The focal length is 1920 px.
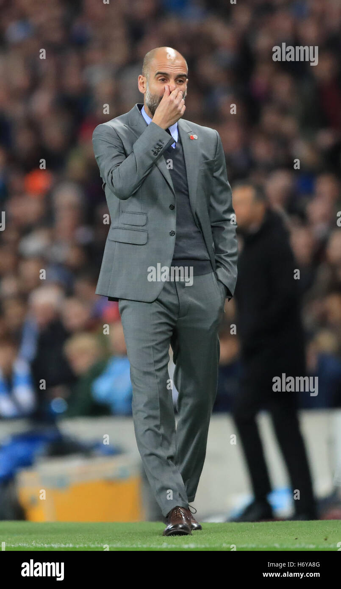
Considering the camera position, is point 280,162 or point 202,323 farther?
point 280,162

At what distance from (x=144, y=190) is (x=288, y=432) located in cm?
316

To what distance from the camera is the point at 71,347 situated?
13555 mm

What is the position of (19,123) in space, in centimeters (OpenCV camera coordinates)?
(-141, -159, 1794)

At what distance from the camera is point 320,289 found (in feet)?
44.5

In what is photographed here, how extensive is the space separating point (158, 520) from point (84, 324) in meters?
2.92

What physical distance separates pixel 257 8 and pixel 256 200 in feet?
22.1

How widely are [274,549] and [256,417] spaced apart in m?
4.47

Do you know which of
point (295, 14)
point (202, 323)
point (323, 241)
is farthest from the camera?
point (295, 14)

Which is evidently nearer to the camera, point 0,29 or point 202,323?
point 202,323

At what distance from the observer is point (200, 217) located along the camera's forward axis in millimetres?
7520

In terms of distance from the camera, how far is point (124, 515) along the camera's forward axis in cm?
1176

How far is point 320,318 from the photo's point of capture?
43.9 ft

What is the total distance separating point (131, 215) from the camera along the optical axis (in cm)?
734

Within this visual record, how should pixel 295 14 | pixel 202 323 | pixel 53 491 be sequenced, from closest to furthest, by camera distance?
1. pixel 202 323
2. pixel 53 491
3. pixel 295 14

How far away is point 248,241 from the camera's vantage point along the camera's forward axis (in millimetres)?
10852

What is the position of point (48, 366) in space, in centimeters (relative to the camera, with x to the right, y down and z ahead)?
(-87, 52, 1372)

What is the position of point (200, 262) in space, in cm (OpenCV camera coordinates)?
(12, -12, 752)

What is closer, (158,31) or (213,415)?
(213,415)

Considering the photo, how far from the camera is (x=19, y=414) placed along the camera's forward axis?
13.1 meters

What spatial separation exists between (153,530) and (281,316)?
2972 millimetres

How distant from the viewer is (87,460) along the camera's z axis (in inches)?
468

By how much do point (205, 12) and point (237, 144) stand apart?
2.54m
